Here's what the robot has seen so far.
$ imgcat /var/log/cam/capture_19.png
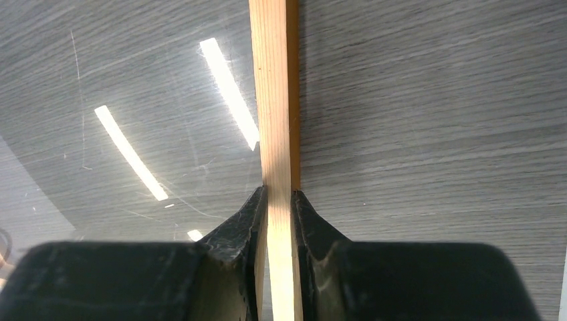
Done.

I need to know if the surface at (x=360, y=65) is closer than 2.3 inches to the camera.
no
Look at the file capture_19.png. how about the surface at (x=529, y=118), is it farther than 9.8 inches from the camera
no
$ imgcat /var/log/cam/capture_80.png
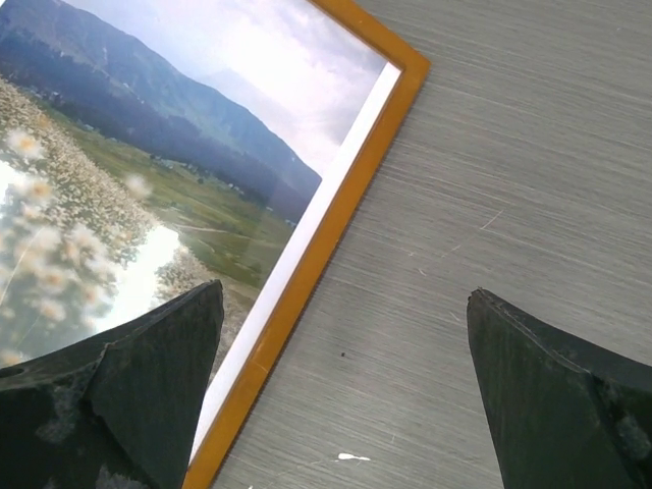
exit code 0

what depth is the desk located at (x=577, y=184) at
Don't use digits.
fifteen inches
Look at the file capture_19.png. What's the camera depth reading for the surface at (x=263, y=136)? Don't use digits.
six inches
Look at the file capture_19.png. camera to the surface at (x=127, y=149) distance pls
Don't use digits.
eight inches
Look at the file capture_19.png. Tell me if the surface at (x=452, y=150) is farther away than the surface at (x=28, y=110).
no
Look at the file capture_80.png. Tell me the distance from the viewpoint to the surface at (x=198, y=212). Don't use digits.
fourteen inches
